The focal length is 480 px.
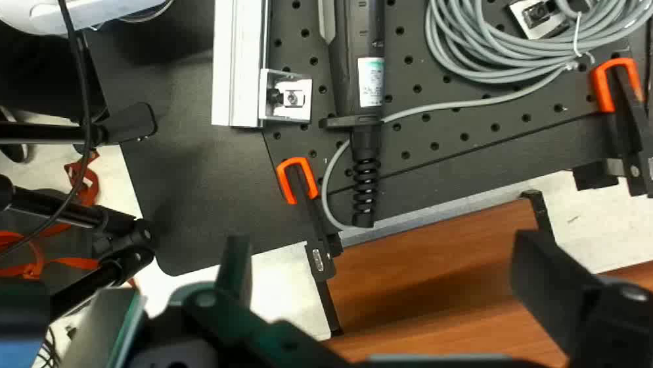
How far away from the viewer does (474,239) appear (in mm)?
1146

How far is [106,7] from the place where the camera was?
1.093 feet

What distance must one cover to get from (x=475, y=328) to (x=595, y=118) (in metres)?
0.21

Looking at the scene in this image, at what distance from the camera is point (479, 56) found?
1.372 ft

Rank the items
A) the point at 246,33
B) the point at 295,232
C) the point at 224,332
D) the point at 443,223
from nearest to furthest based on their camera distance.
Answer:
the point at 224,332 → the point at 246,33 → the point at 295,232 → the point at 443,223

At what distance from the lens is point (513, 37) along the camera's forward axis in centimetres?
40.4

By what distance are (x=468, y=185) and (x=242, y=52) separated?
231 millimetres

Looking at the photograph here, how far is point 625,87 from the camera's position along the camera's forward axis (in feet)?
1.31

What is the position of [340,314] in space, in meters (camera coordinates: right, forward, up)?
(0.035, 1.197, -0.325)

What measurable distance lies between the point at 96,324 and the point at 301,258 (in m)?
1.14

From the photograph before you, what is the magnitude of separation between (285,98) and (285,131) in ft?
0.10

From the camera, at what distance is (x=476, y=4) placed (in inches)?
16.07

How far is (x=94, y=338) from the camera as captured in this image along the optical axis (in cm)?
9.3

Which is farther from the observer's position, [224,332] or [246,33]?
[246,33]

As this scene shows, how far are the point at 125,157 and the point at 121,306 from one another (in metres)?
0.41

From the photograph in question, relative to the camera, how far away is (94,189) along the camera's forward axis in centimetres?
121.2

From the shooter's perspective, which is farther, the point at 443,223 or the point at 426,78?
the point at 443,223

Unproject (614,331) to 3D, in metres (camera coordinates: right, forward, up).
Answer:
(0.054, 0.093, -0.028)

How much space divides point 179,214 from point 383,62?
0.24 m

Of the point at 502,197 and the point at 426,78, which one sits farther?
the point at 502,197

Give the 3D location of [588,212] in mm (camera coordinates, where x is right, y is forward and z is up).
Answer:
(614, 1164, -67)

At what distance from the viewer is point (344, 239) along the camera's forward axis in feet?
3.95

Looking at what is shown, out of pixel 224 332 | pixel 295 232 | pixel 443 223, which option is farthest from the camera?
pixel 443 223
